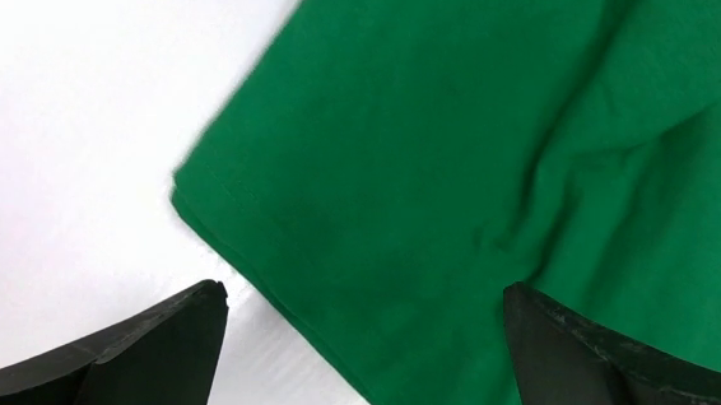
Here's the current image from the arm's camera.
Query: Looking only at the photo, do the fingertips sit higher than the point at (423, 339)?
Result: Yes.
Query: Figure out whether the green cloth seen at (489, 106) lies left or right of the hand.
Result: Right.
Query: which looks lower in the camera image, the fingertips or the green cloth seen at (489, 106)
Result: The fingertips.
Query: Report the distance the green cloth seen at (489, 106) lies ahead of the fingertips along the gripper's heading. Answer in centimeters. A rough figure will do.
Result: Approximately 8cm.
